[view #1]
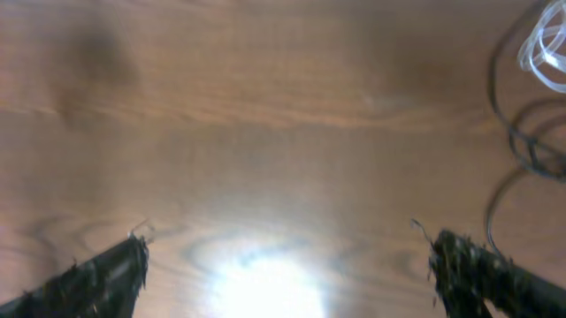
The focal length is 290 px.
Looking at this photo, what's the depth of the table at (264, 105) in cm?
roughly 48.0 centimetres
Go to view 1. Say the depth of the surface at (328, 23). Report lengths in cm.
roughly 48.2 centimetres
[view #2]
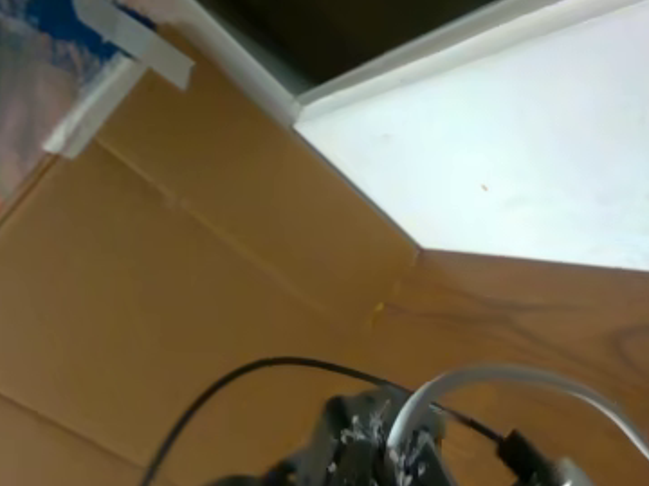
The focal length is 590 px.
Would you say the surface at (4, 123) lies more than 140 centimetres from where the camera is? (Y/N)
N
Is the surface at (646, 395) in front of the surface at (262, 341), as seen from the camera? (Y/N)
Y
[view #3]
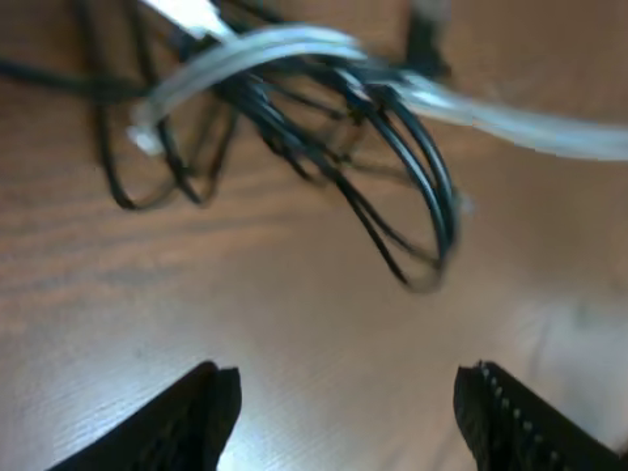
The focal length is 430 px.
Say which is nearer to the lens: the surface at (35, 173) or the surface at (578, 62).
the surface at (35, 173)
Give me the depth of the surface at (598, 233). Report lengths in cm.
roughly 42.6 centimetres
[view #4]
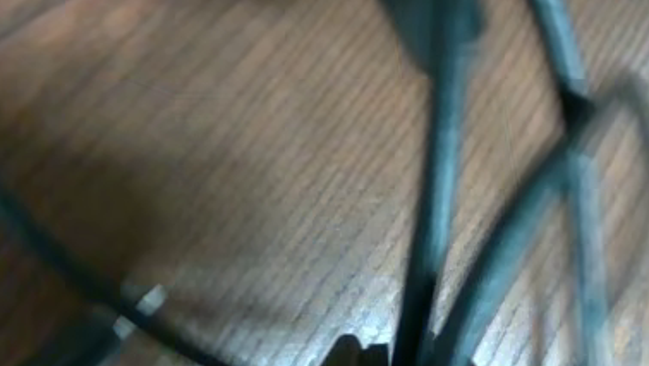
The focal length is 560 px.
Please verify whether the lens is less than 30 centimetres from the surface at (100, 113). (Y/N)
Y
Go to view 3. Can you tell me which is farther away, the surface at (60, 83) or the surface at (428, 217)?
the surface at (428, 217)
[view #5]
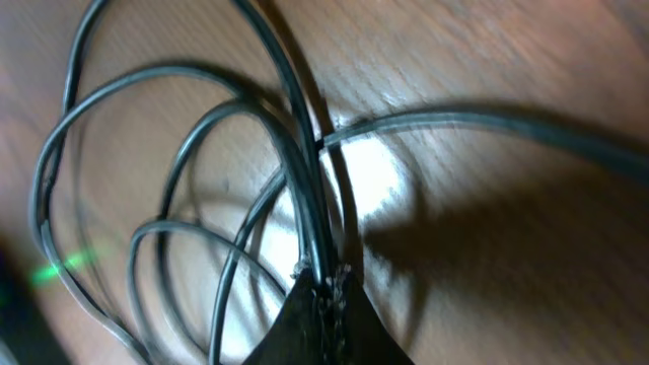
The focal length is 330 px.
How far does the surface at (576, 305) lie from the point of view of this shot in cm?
roughly 8.0 centimetres
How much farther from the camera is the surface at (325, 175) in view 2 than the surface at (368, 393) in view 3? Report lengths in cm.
78.2 centimetres
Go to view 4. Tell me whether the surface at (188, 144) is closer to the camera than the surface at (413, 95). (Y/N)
Y
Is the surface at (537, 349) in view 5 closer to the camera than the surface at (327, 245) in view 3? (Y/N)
Y
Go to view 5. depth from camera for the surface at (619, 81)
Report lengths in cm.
roughly 6.5 centimetres
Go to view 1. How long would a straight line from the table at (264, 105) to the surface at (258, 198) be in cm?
roughly 15.4 centimetres
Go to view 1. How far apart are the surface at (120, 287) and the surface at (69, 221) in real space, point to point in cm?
roughly 54.4 centimetres
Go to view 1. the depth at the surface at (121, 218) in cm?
roughly 49.4 centimetres
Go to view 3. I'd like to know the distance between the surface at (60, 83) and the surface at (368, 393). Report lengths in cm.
roughly 24.8 centimetres
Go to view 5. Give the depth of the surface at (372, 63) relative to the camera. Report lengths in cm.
roughly 8.9 centimetres
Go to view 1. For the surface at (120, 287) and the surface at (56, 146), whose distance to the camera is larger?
the surface at (56, 146)
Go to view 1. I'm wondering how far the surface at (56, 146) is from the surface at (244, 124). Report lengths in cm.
roughly 36.4 centimetres
